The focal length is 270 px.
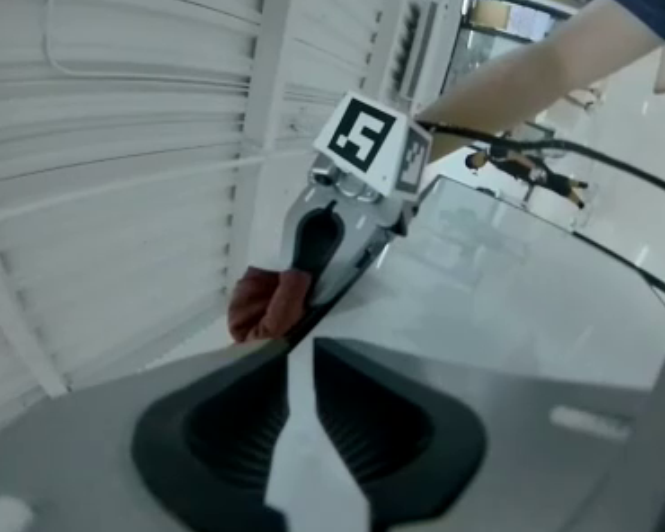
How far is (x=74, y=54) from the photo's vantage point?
526 millimetres

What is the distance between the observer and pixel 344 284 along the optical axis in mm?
251

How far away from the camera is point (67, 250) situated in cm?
96.2

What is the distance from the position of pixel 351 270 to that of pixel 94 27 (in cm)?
127.3

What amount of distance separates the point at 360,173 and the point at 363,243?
0.062m

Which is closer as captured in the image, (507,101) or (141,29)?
(507,101)

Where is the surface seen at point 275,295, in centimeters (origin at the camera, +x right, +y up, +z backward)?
(-4.8, -2.6, -23.1)

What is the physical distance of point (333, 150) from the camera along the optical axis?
8.40 inches

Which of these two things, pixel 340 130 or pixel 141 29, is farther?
pixel 141 29

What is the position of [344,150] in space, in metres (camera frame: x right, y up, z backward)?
(0.012, 0.094, -0.210)

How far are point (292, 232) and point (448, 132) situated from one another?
0.650ft

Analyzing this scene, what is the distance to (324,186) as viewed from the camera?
24.2 cm

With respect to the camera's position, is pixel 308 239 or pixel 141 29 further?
pixel 141 29

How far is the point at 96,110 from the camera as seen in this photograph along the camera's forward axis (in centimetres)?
74.4

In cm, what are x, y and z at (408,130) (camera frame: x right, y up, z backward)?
(6.3, 10.4, -19.5)

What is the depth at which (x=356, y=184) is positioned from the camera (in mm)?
230

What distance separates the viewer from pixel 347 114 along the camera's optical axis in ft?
0.672

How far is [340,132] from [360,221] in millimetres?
79

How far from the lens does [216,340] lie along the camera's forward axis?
6.740 ft

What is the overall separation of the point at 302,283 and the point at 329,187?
0.294 ft

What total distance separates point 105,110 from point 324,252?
124.9cm
